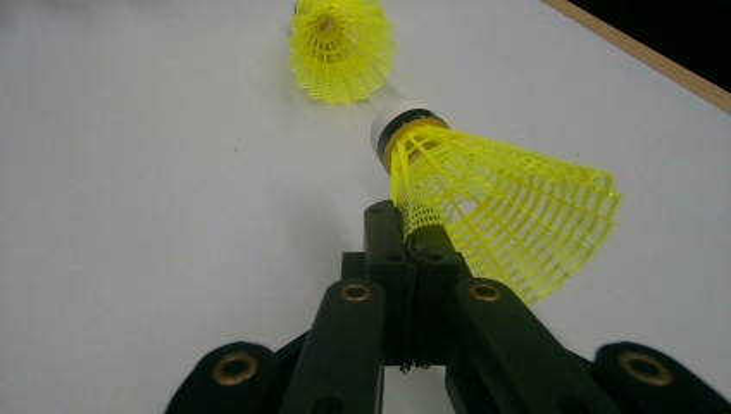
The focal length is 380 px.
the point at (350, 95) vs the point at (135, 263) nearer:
the point at (135, 263)
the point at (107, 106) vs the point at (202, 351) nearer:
the point at (202, 351)
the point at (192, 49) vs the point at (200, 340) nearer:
the point at (200, 340)
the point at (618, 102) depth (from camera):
294 millimetres
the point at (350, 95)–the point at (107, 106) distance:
142 millimetres
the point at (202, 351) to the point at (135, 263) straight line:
50 millimetres
